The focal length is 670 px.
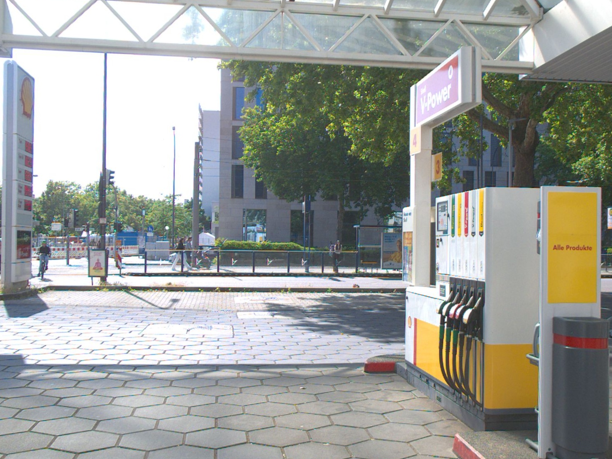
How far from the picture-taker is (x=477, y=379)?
5510mm

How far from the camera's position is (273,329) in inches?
486

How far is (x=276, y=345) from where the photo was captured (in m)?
10.3

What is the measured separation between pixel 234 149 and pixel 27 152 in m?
51.6

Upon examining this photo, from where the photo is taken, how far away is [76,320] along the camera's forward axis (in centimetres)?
1302

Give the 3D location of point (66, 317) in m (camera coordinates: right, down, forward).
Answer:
(-4.83, 1.69, 13.56)

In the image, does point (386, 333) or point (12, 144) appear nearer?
point (386, 333)

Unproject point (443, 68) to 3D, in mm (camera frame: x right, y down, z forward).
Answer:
(1428, -1597, 6951)

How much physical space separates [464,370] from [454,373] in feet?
0.67

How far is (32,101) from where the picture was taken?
64.5ft

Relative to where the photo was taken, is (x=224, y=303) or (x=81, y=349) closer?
(x=81, y=349)

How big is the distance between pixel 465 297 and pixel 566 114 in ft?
97.3

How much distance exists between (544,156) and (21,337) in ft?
194

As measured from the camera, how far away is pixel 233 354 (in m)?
9.31

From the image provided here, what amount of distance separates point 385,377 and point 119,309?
29.6ft

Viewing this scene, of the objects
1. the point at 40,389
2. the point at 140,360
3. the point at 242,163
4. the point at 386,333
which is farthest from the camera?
the point at 242,163

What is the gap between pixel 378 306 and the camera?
16.8 m

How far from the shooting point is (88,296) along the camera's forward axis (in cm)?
1793

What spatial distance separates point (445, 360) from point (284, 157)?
52.3 metres

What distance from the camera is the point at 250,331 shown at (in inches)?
472

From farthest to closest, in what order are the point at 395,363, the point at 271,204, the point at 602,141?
the point at 271,204 → the point at 602,141 → the point at 395,363

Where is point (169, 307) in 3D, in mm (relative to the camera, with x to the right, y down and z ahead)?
(-3272, 1786, 16113)
